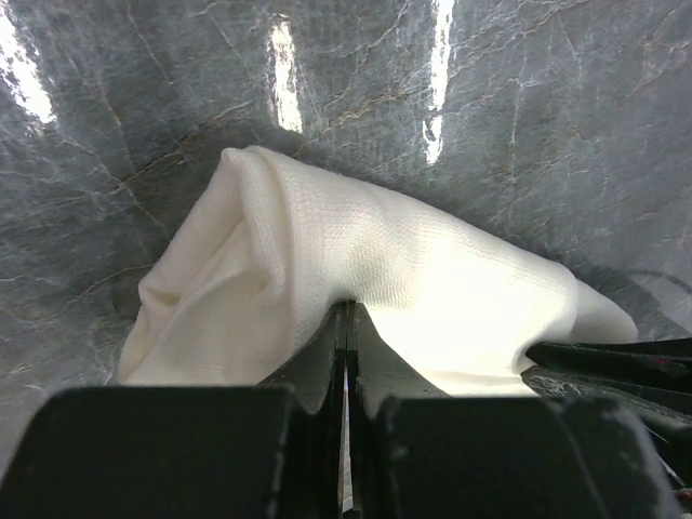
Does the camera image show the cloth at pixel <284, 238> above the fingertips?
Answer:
Yes.
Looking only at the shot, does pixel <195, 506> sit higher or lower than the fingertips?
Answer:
Lower.
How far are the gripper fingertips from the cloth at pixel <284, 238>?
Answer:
41 millimetres.
